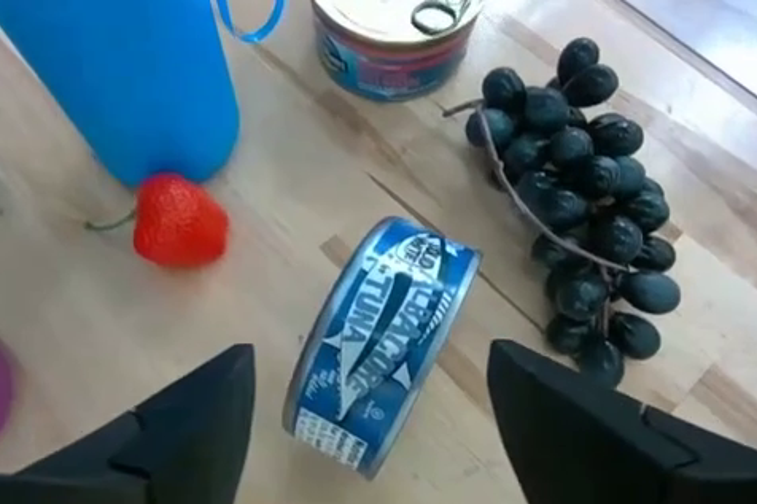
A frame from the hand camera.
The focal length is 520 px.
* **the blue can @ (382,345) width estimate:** 3.3 cm
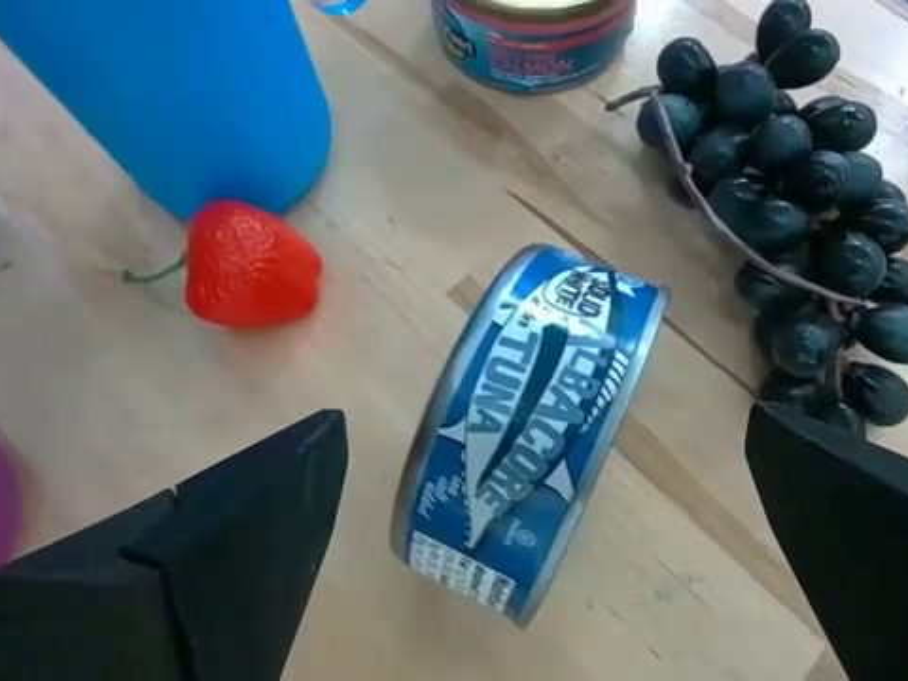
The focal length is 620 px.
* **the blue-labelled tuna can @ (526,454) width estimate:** 3.3 cm
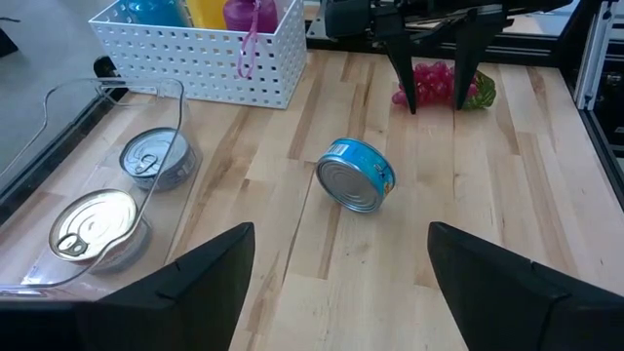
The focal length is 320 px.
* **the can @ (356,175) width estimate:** 7.6 cm
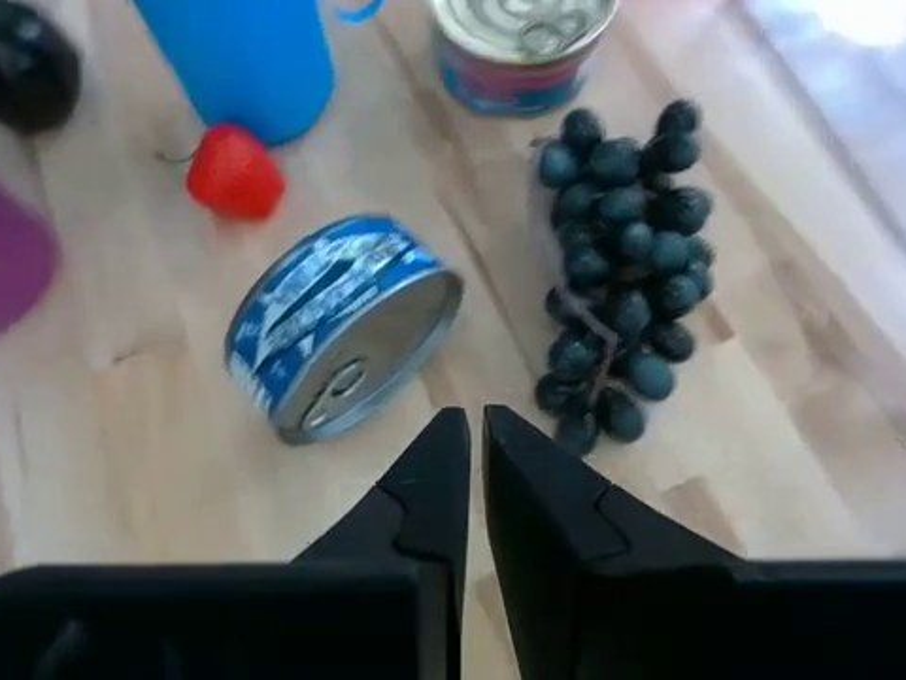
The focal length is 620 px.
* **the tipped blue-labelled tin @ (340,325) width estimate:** 7.4 cm
